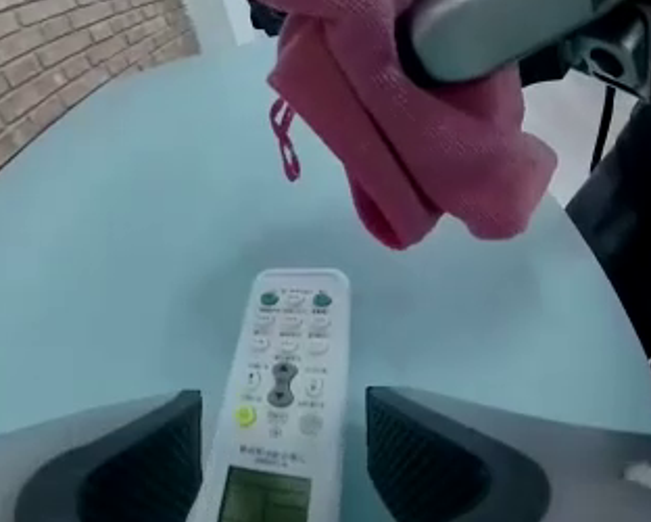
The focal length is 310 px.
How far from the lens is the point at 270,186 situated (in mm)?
236

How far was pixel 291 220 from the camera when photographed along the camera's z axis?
20.9cm

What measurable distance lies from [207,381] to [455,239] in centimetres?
15.7

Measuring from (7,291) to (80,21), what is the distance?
0.882 meters

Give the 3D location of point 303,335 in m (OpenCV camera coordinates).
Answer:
(-0.009, 0.032, 0.136)

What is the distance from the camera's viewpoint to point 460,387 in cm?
13.1

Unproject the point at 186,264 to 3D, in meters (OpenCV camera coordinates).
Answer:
(-0.091, 0.003, 0.194)

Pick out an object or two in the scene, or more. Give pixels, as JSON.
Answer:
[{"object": "white remote control", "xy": [278, 433]}]

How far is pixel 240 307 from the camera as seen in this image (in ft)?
0.550

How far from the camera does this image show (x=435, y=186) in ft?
0.353

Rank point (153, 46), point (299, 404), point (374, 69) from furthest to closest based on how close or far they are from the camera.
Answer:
1. point (153, 46)
2. point (299, 404)
3. point (374, 69)

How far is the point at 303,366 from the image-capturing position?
0.127m

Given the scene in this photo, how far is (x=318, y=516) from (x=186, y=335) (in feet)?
0.361

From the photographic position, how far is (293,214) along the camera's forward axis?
0.699 feet

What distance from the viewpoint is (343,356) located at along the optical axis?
0.130 meters

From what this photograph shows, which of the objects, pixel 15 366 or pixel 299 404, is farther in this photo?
pixel 15 366

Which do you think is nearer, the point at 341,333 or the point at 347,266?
the point at 341,333

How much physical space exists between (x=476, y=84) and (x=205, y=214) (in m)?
0.196
